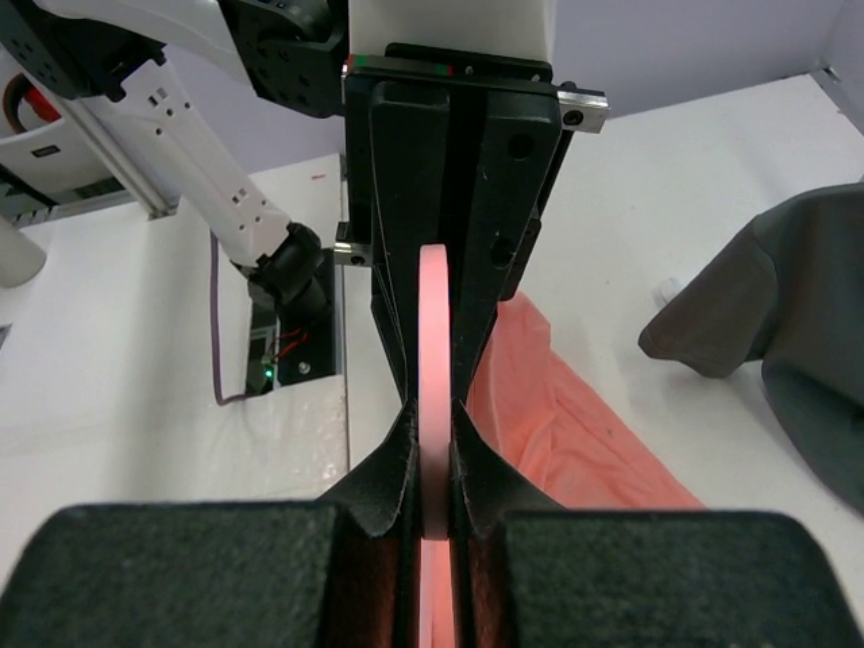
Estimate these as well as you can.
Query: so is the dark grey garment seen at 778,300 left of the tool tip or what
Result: No.
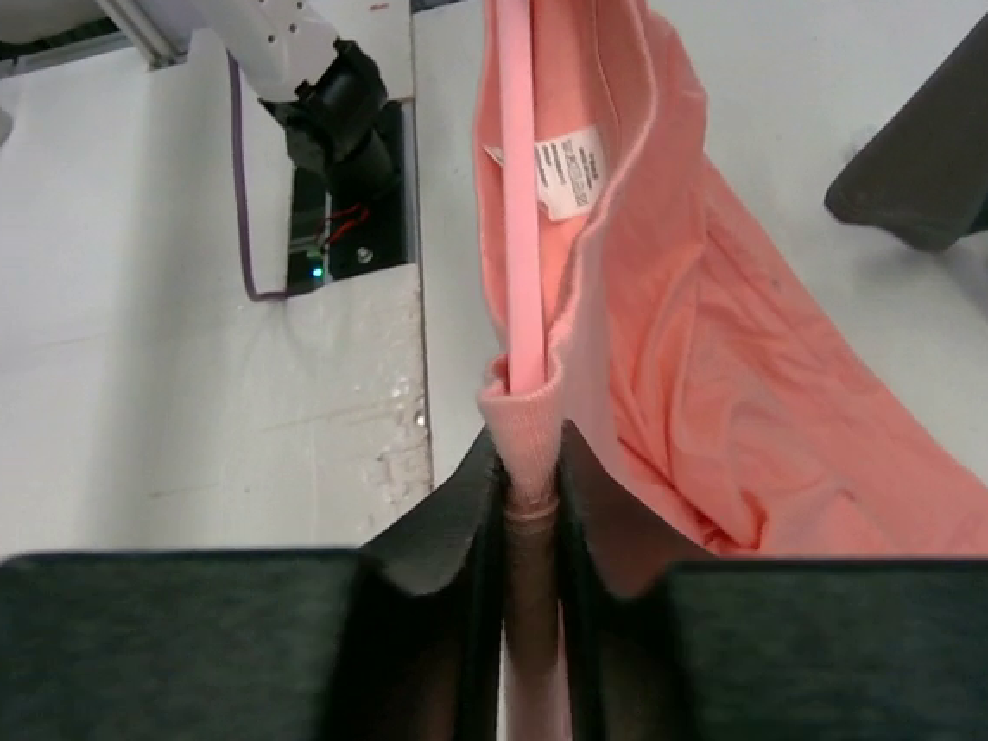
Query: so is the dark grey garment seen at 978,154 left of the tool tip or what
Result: No.
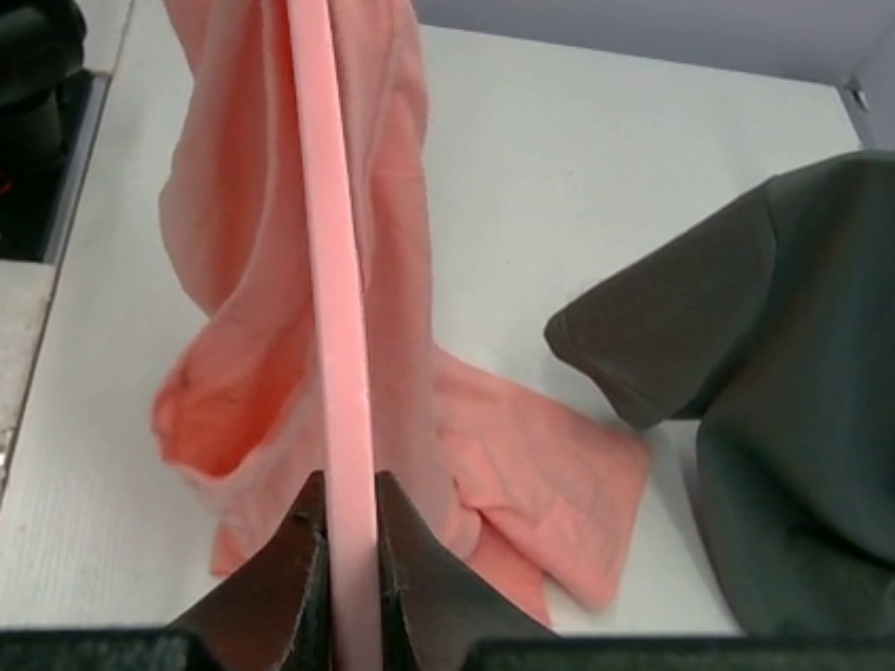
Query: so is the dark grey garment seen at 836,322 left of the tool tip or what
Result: No.
